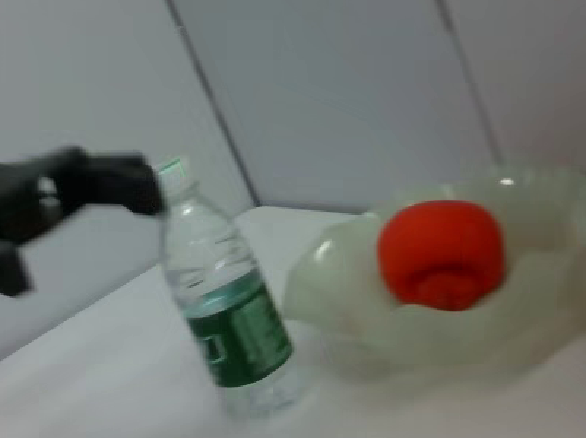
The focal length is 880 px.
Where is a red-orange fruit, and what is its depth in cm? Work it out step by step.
Location: (442, 254)
Opposite edges: (377, 255), (504, 255)
Apparent span = 504 − 377 = 127 px
Actual span ≈ 8.4 cm
Depth = focal length × actual span ÷ apparent span = 880 × 8.4 ÷ 127 = 58.2 cm
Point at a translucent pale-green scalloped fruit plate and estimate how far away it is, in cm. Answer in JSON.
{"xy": [545, 301], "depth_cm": 53.5}
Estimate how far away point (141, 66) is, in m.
1.002
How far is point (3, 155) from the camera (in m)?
0.938
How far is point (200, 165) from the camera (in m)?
1.039
